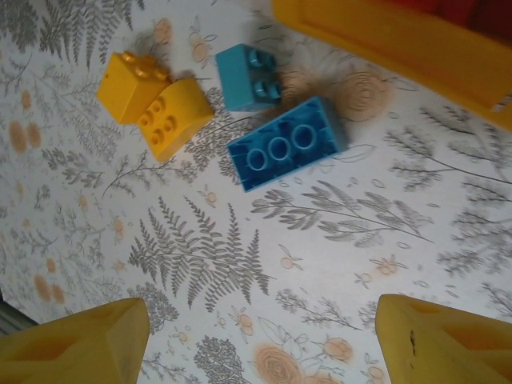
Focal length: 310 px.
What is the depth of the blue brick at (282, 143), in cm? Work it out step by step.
Physical size ≈ 6.6 cm
Endpoints: (234, 164), (339, 119)
Apparent size = √((339 − 234)² + (164 − 119)²) = 114 px
Distance = focal length × physical size / apparent size = 310 × 6.6 / 114 = 17.9 cm
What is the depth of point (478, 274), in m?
0.16
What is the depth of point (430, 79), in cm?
12.3
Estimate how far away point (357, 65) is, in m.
0.17
